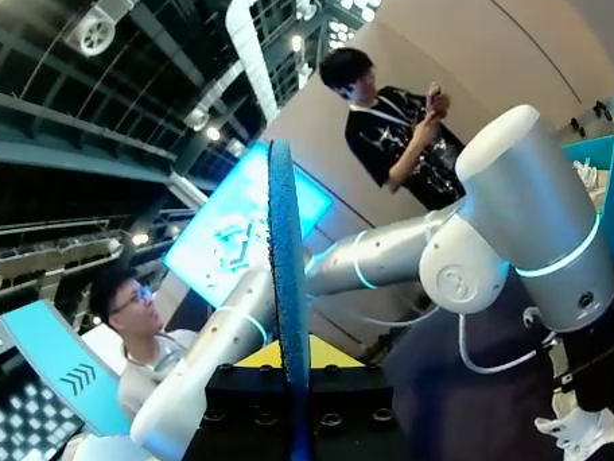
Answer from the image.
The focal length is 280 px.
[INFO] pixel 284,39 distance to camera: 6.57 meters
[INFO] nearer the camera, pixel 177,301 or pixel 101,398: Pixel 101,398
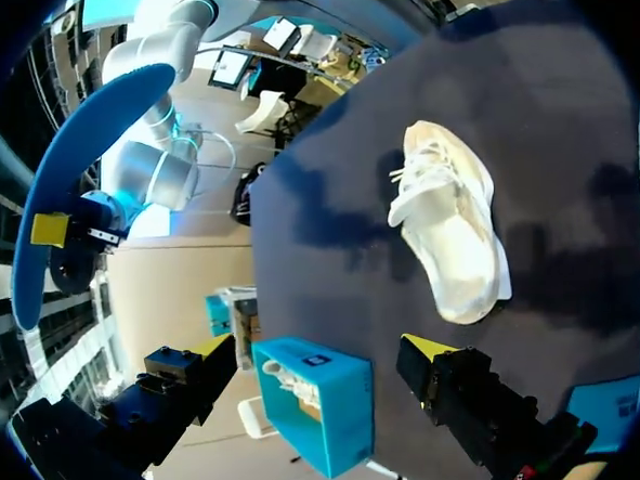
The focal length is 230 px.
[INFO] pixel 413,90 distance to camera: 0.34 meters
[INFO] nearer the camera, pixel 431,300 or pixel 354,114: Pixel 431,300
